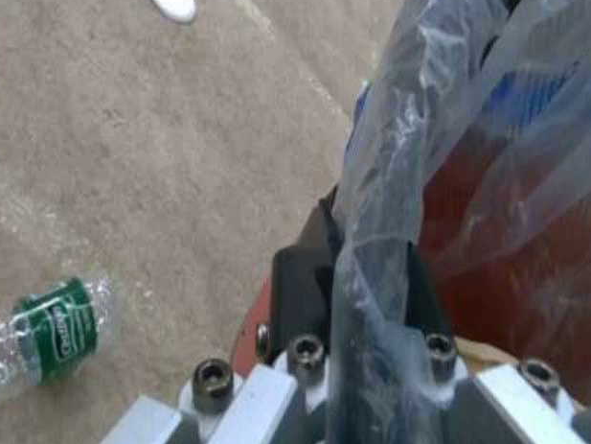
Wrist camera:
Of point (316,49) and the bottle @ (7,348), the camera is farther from point (316,49).
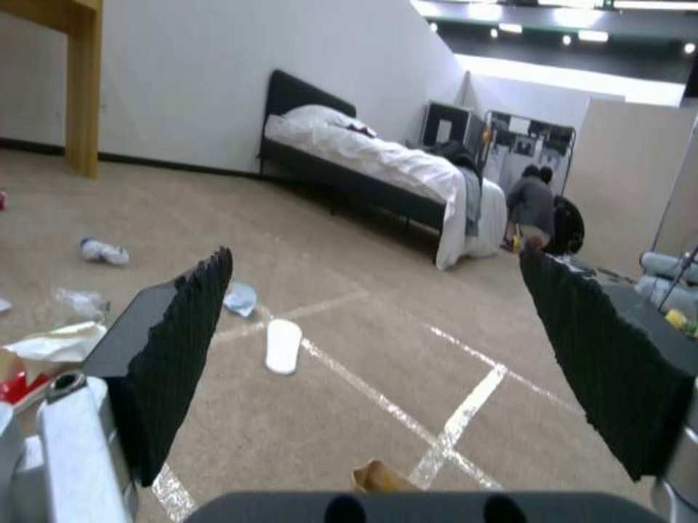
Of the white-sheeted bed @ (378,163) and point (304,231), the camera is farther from the white-sheeted bed @ (378,163).
